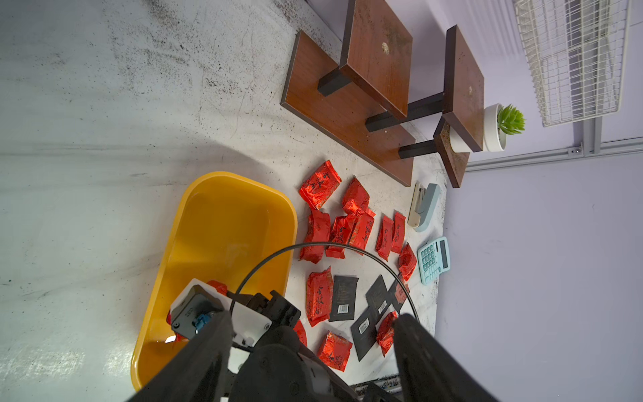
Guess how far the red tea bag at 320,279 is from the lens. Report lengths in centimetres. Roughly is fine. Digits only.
44
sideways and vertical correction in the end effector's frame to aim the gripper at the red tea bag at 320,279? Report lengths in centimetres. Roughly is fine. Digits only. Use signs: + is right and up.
[1, -24]
